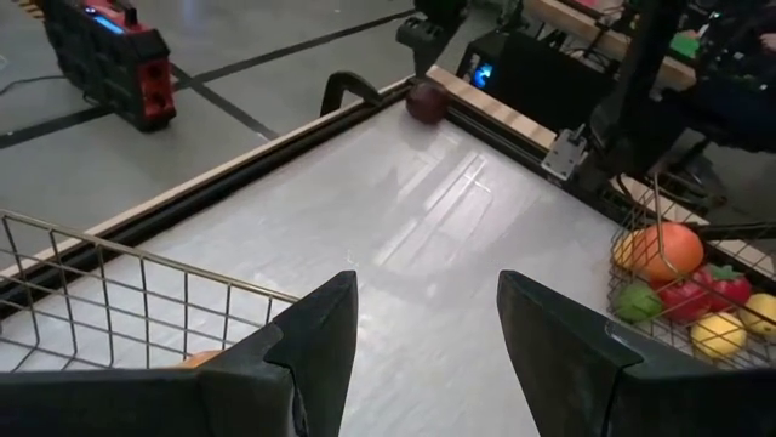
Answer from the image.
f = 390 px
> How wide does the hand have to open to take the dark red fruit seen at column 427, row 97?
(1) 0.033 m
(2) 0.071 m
(2) 0.071 m
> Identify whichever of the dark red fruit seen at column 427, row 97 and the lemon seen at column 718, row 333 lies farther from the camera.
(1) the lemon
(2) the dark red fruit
(2) the dark red fruit
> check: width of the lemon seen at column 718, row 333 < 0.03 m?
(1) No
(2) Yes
(1) No
